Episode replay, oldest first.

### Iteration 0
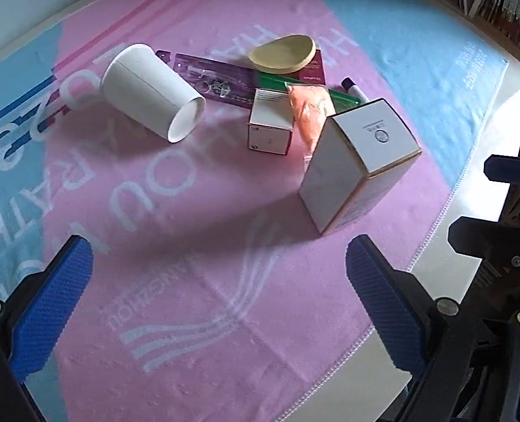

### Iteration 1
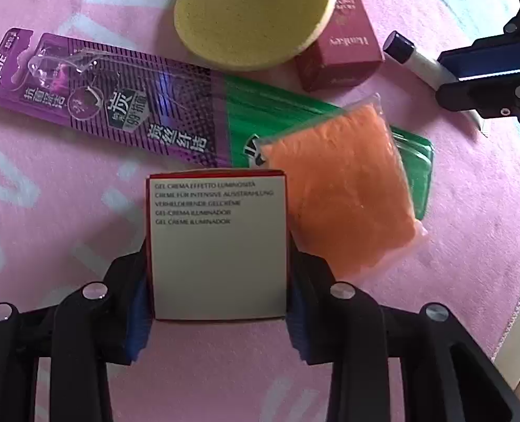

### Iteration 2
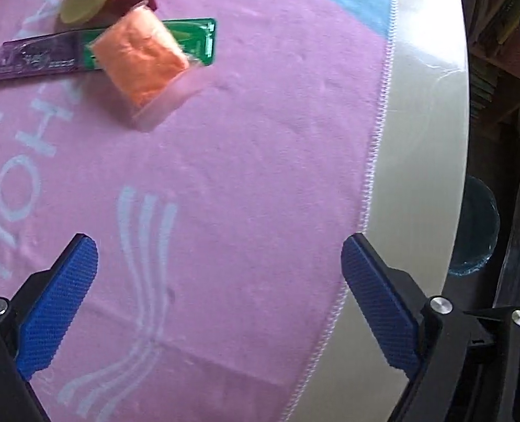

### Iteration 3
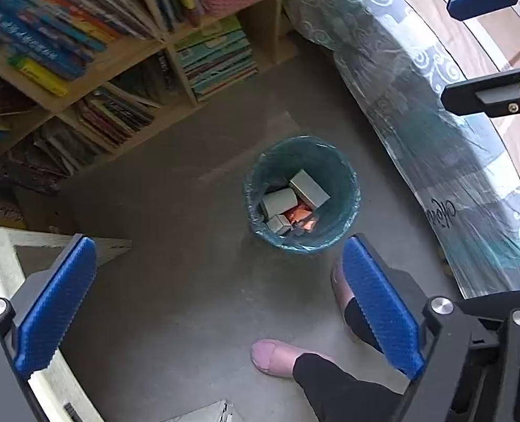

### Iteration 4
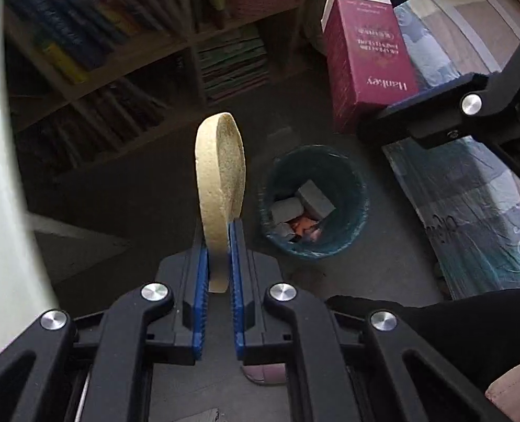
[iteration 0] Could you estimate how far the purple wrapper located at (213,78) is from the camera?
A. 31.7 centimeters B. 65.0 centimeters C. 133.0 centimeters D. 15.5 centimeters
A.
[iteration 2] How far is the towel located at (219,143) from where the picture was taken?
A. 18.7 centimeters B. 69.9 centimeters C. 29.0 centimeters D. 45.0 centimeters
A.
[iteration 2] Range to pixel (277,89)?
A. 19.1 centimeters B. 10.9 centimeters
A.
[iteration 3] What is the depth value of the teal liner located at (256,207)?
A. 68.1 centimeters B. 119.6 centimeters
A.
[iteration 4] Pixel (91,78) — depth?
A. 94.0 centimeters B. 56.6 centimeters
B.
